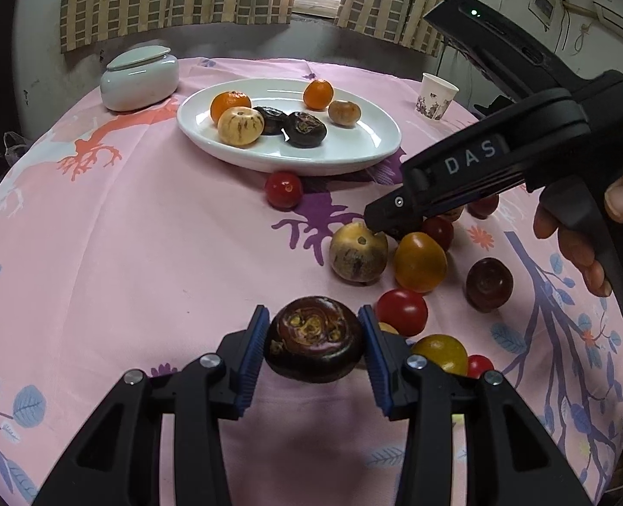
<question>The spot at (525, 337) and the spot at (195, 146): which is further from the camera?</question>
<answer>the spot at (195, 146)</answer>
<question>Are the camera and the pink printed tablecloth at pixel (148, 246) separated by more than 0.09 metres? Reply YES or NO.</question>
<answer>YES</answer>
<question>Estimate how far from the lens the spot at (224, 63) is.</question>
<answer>about 0.435 metres</answer>
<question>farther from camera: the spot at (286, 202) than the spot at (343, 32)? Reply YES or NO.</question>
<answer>NO</answer>
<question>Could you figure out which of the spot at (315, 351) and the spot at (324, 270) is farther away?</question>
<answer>the spot at (324, 270)</answer>
